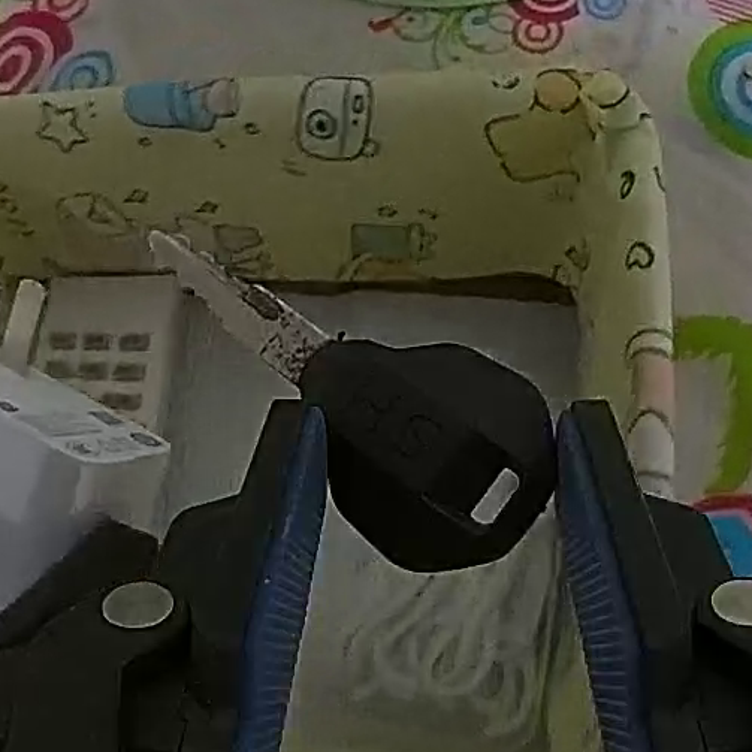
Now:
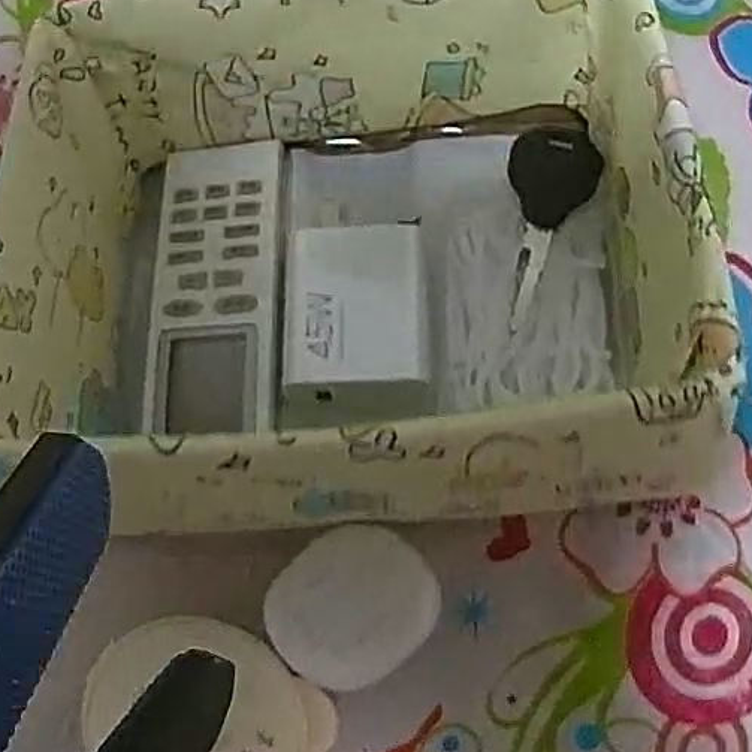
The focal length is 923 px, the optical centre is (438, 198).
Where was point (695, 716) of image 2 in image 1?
out of view
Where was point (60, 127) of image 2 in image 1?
out of view
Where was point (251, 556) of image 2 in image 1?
out of view
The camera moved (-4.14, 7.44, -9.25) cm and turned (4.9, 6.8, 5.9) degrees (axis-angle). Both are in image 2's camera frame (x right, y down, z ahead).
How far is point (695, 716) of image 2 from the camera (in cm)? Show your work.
In image 1: out of view, so can't triangulate
Estimated depth ≈ 24.7 cm
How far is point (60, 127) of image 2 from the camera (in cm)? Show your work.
In image 1: out of view, so can't triangulate
Estimated depth ≈ 27.7 cm
